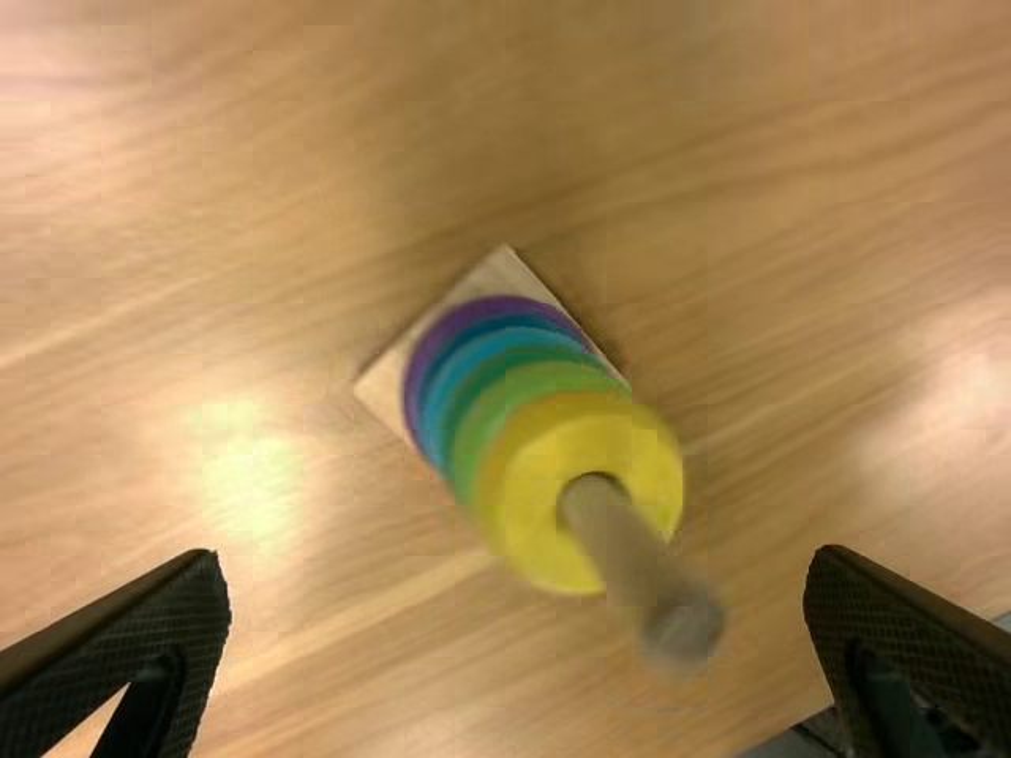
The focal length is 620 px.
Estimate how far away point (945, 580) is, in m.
0.352
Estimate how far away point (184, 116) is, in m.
0.228
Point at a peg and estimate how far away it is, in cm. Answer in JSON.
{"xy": [624, 553], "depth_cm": 10.7}
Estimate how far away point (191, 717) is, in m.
0.073
